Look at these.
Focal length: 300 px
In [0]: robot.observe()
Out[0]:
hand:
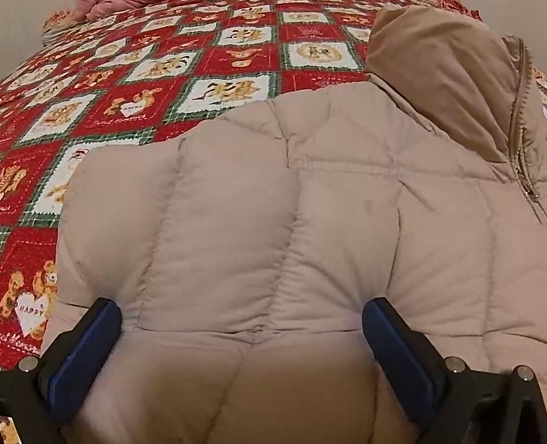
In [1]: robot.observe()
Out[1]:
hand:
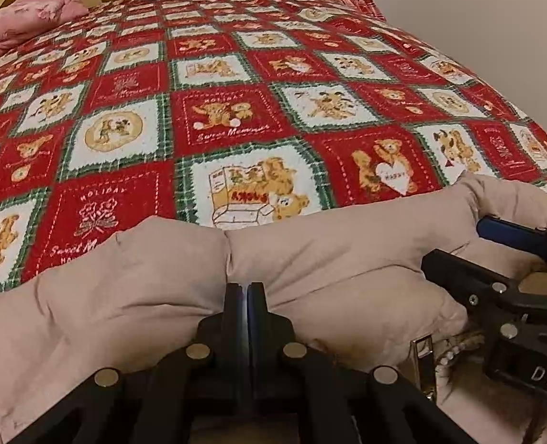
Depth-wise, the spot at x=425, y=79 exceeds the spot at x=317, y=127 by 12 cm.
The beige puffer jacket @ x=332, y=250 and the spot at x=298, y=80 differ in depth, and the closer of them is the beige puffer jacket @ x=332, y=250.
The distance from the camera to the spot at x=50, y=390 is 8 cm.
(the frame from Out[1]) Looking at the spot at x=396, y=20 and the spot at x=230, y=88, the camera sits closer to the spot at x=230, y=88.
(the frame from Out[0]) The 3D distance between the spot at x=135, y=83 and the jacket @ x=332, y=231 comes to 28 cm.
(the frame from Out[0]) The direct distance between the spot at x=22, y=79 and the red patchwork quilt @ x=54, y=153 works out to 53 cm.
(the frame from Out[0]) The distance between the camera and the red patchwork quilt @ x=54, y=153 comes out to 20 cm.
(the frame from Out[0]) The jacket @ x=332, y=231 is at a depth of 12 cm.
